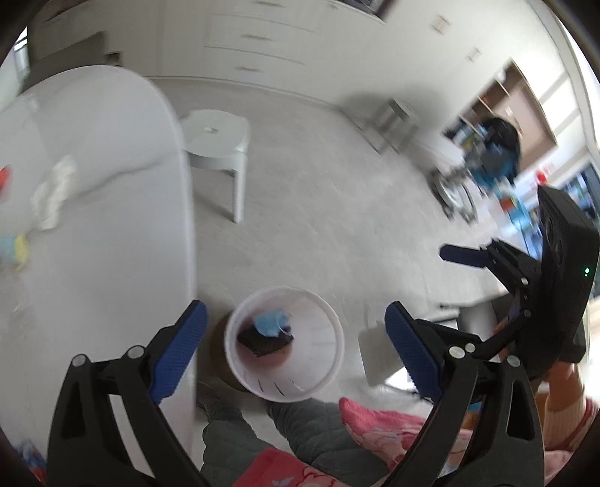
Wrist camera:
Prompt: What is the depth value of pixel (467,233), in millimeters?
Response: 1731 mm, roughly.

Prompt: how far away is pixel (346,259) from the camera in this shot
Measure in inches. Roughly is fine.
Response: Approximately 46 in.

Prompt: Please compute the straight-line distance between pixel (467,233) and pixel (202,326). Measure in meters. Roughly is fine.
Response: It comes to 2.33 m.

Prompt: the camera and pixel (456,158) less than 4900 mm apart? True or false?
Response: True

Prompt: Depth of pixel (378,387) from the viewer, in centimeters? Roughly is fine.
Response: Approximately 94 cm.

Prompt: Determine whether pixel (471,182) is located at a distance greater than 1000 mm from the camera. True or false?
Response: True

